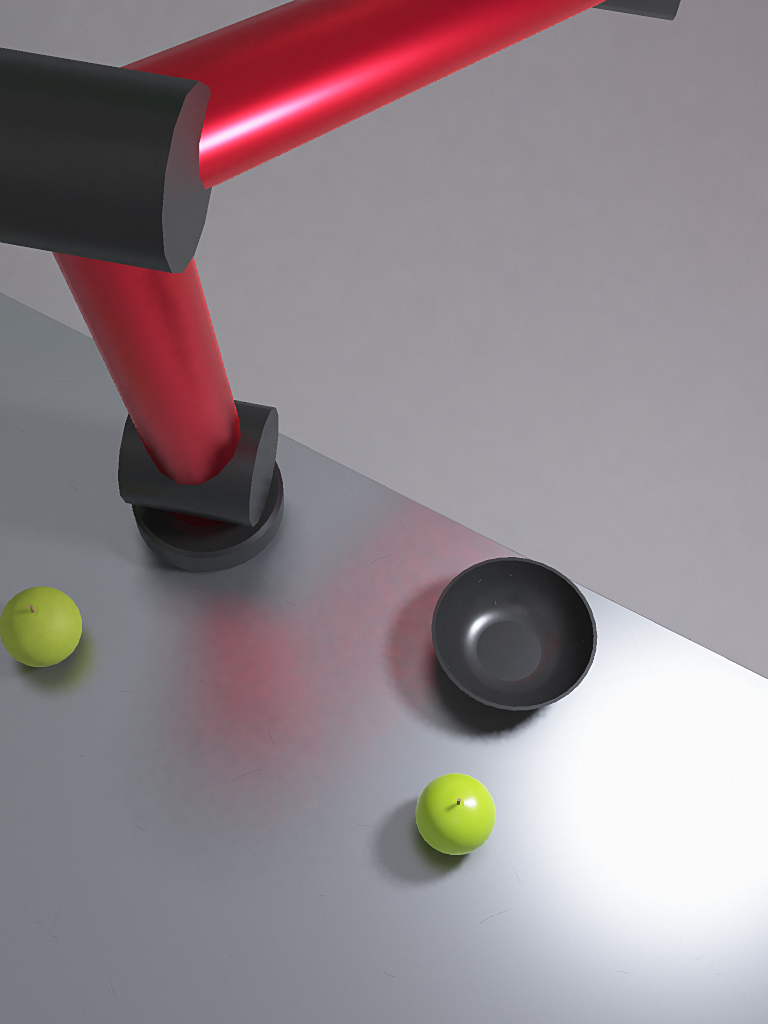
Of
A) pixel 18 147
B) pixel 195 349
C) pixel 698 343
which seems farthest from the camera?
pixel 698 343

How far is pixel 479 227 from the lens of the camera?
2.32m

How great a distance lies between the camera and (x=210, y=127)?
734 mm

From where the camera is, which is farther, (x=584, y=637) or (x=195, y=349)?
(x=584, y=637)

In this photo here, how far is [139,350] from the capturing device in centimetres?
86.1

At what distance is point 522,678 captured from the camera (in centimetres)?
114.8

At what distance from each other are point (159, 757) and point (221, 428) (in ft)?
0.94

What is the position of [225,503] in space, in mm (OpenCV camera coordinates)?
(-130, -7, 1104)

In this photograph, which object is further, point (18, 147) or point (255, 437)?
point (255, 437)

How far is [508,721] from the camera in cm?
113.4

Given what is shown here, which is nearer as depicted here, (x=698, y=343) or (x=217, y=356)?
(x=217, y=356)

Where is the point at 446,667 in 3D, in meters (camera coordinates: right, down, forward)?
(0.051, 0.127, 1.107)

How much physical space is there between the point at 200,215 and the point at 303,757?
513 millimetres

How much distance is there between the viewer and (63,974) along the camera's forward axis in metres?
1.03

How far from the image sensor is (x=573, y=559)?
6.635ft

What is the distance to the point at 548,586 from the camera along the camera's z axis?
3.813 feet

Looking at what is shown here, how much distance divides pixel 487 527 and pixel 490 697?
3.055 feet

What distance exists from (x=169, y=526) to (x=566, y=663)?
36.1 centimetres

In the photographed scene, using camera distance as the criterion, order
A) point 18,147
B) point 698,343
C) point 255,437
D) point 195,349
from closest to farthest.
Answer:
point 18,147 < point 195,349 < point 255,437 < point 698,343

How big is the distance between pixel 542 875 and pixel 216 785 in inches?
10.72

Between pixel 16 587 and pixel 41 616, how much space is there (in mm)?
91

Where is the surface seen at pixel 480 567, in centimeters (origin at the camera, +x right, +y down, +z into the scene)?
(8.2, 4.7, 115.3)

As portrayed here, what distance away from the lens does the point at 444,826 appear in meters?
1.04
